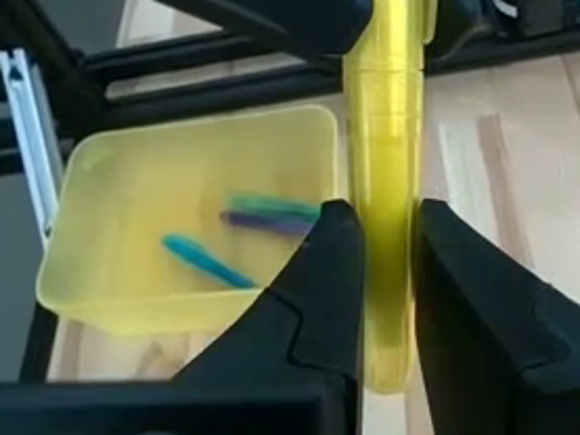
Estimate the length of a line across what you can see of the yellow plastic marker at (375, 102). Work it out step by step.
Actual size ≈ 1.1 cm
Edges: (346, 102), (423, 102)
Apparent size = 423 - 346 = 77 px
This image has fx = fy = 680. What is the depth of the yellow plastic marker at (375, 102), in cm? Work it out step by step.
Depth = focal length × actual size / apparent size = 680 × 1.1 / 77 = 9.7 cm
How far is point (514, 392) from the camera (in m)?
0.062
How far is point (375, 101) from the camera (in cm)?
9.9
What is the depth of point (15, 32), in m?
0.469
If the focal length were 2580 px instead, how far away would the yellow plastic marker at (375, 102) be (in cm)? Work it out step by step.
Depth = focal length × actual size / apparent size = 2580 × 1.1 / 77 = 36.9 cm
